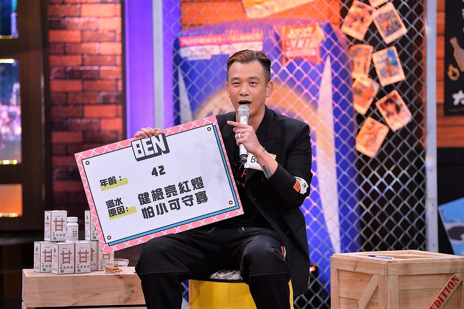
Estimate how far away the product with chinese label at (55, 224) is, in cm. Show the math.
Endpoints: (55, 210), (55, 241)
Actual size: about 12.6 cm
Size in the image = 241 - 210 = 31 px
Focal length: about 2570 px
Depth = focal length * actual size / size in the image = 2570 * 12.6 / 31 = 1044.6 cm
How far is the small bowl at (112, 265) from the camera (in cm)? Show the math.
Endpoints: (100, 262), (128, 262)
Actual size: about 11.4 cm
Size in the image = 128 - 100 = 28 px
Depth = focal length * actual size / size in the image = 2570 * 11.4 / 28 = 1046.4 cm
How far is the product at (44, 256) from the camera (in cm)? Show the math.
Endpoints: (43, 241), (42, 272)
Actual size: about 12.5 cm
Size in the image = sqrt((43 - 42)^2 + (272 - 241)^2) = 31 px
Depth = focal length * actual size / size in the image = 2570 * 12.5 / 31 = 1036.3 cm
